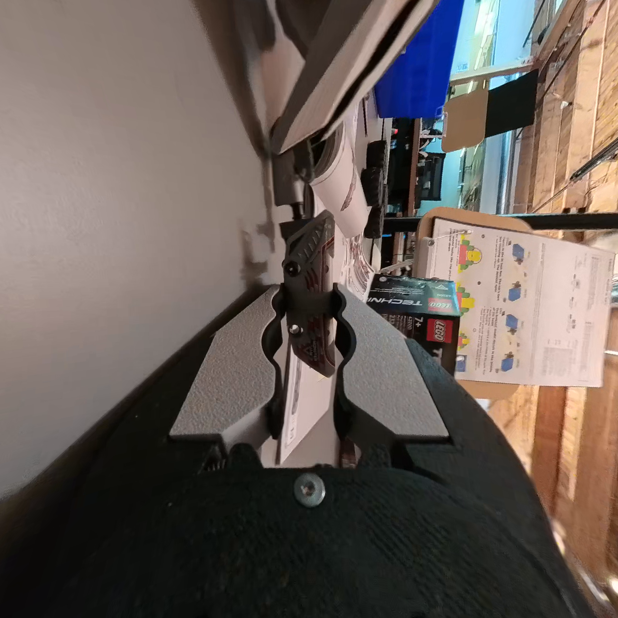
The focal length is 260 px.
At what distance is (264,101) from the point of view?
12.7cm

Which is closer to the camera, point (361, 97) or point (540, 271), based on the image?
point (361, 97)

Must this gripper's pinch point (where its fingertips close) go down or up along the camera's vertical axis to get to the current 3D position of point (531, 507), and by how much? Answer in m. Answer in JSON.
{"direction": "down", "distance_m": 0.053}

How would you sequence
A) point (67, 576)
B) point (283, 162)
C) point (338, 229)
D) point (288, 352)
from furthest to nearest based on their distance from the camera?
point (338, 229)
point (288, 352)
point (283, 162)
point (67, 576)

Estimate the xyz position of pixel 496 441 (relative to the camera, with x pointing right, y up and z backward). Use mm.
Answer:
(45, -32, -62)

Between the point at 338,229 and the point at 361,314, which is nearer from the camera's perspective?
the point at 361,314

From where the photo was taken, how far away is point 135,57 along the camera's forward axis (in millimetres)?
69

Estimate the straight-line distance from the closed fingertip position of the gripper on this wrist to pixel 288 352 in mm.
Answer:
54

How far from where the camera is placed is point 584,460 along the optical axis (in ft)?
11.151

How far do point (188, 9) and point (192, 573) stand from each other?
0.145 metres

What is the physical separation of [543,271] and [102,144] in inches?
26.09

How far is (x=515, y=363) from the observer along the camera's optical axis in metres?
0.488

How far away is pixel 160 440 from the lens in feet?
0.202

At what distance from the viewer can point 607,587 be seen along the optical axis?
311.7 cm

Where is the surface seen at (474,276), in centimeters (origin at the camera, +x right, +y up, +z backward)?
(30.4, 5.9, -47.5)

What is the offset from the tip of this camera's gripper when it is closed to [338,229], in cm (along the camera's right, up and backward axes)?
(2.9, 6.4, -10.3)

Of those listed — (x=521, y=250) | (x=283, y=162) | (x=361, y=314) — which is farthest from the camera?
(x=521, y=250)

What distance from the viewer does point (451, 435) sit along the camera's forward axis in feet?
0.207

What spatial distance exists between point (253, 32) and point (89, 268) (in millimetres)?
127

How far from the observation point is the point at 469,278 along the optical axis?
474mm

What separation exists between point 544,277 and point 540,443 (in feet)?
19.176

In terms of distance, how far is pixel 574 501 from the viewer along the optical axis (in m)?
3.423

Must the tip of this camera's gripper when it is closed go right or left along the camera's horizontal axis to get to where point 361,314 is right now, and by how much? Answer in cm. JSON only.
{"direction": "right", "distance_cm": 2.2}

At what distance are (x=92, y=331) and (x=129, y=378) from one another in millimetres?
18

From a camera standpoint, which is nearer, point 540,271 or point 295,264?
point 295,264

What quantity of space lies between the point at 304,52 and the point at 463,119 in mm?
2085

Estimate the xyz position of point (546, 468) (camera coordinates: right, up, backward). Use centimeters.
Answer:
(405.4, -271.4, -442.2)
